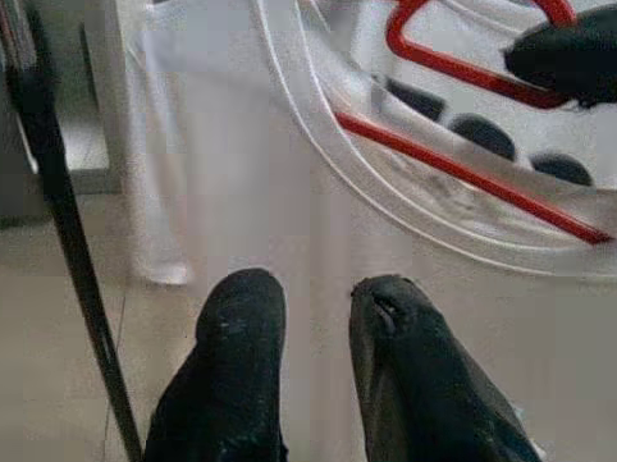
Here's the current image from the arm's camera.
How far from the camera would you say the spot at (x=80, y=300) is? 48.8 cm, roughly.
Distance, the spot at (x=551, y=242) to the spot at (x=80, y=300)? Close to 41.5 cm.
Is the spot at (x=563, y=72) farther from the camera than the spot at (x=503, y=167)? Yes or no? No
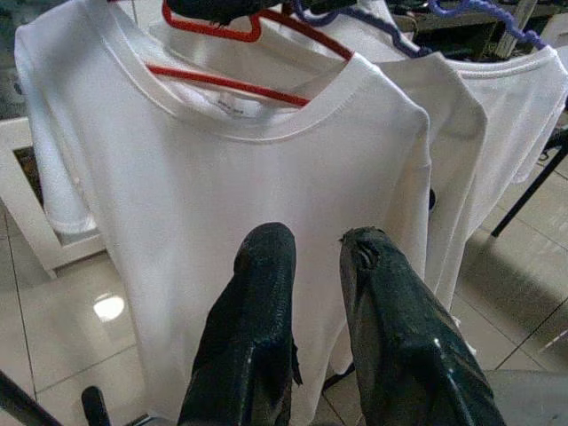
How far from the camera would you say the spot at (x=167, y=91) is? 29.5 cm, roughly.
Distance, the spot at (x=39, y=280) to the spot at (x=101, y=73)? Close to 87.1 cm.
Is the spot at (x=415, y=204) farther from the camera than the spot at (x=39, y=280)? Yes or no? No
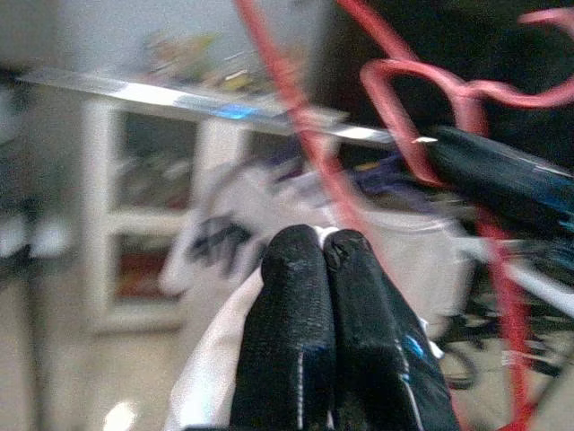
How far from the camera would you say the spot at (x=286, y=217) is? 61.3 cm, roughly.
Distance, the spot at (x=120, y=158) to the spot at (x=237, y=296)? Close to 100.2 cm.
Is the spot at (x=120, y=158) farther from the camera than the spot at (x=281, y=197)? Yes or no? Yes
